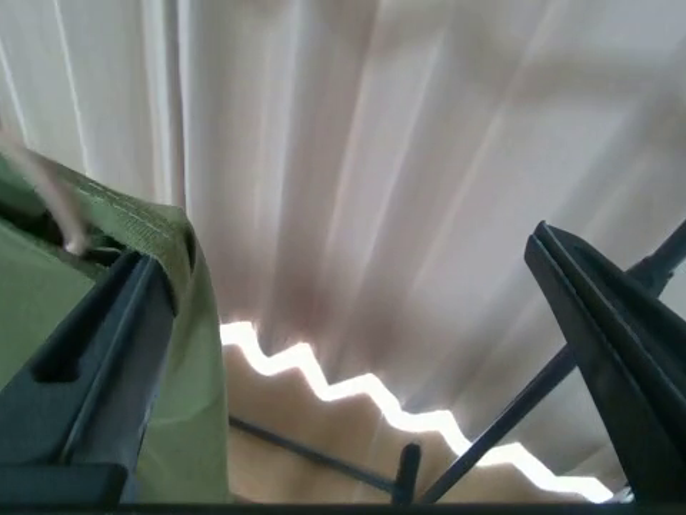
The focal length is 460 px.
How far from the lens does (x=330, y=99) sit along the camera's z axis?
0.61 m

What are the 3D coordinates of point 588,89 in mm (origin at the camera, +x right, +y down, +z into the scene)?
(279, -191, 534)

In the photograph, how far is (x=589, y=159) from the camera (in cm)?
59.1

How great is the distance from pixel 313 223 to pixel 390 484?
23.13 inches

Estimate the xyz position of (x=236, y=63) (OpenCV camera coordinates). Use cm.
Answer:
(-13.9, -25.3, 60.1)

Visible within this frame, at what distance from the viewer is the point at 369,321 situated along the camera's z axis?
91.1 cm

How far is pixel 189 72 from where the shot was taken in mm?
625

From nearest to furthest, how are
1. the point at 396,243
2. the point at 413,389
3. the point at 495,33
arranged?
1. the point at 495,33
2. the point at 396,243
3. the point at 413,389

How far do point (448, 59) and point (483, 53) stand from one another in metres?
0.04

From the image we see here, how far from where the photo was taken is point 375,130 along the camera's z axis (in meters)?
0.63

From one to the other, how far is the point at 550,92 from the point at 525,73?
3.9 cm

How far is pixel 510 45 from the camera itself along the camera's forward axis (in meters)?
0.52

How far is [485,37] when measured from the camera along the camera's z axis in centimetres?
51.9

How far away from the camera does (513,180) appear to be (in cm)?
63.8

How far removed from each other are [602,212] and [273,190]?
0.48m

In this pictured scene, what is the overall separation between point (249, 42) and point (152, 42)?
141 millimetres

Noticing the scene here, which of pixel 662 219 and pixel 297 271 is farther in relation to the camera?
pixel 297 271

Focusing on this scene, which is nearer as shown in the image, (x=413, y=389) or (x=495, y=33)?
(x=495, y=33)

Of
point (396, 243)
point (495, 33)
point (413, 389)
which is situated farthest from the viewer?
point (413, 389)

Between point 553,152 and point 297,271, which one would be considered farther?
point 297,271

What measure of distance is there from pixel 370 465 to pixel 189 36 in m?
0.87

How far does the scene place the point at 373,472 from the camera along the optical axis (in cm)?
98.4

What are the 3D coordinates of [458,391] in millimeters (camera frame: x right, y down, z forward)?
(248, 289, 1007)
